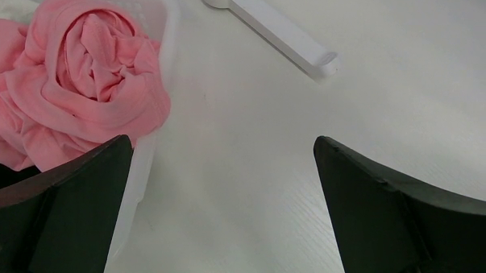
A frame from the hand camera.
Only counting the approach direction, the white basket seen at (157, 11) is forward of the fingertip plane by 19.2 cm.
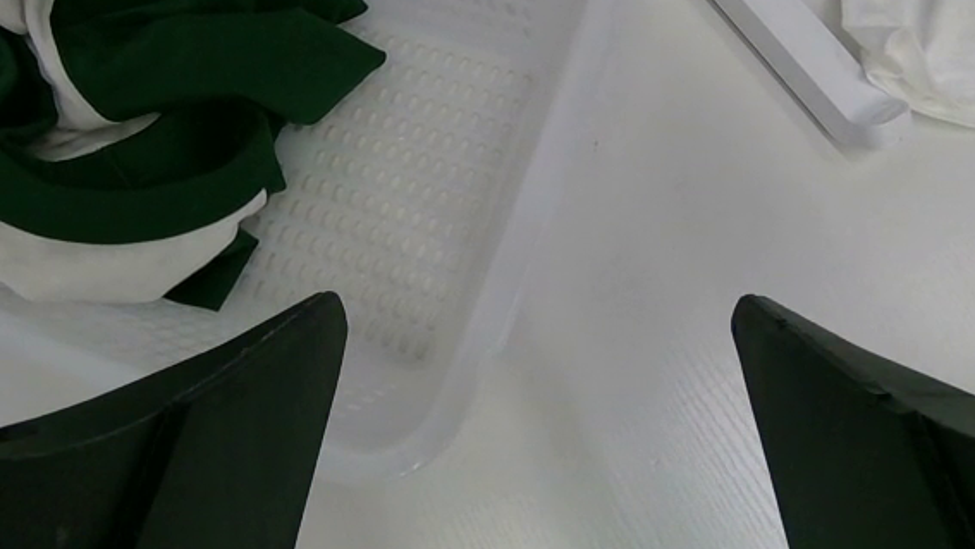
Only counting the approach direction, the fabric seen at (203, 31) is forward of the fingertip plane by 18.9 cm.
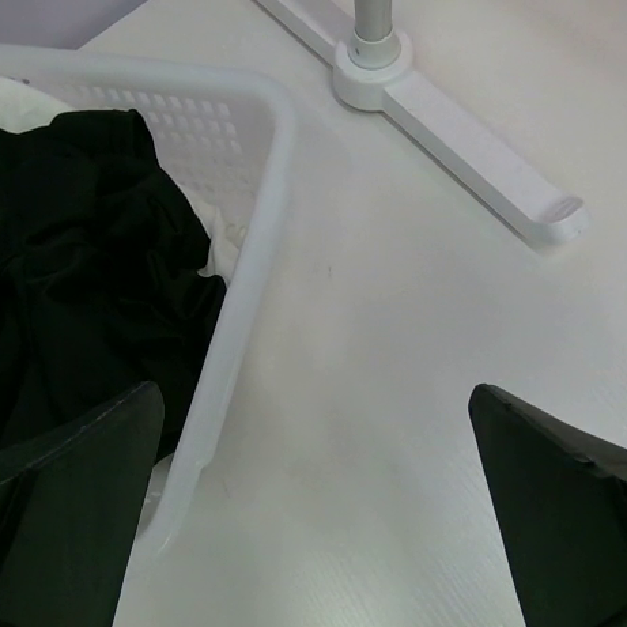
Only counting the approach direction, the black garment seen at (48, 291) is forward of the fingertip plane by 8.2 cm.
